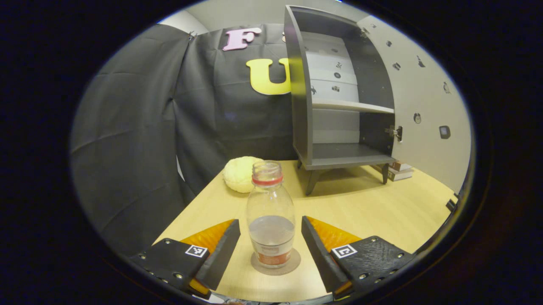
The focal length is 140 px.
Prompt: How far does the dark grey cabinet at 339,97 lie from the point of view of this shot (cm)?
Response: around 59.0 cm

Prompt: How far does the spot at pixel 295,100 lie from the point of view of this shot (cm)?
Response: around 52.8 cm

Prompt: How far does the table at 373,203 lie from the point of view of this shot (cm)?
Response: around 34.1 cm

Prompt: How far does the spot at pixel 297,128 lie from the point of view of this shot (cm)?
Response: around 55.5 cm

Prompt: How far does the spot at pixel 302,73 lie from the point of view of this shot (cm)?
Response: around 33.9 cm

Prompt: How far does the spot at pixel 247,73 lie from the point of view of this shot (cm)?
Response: around 69.0 cm

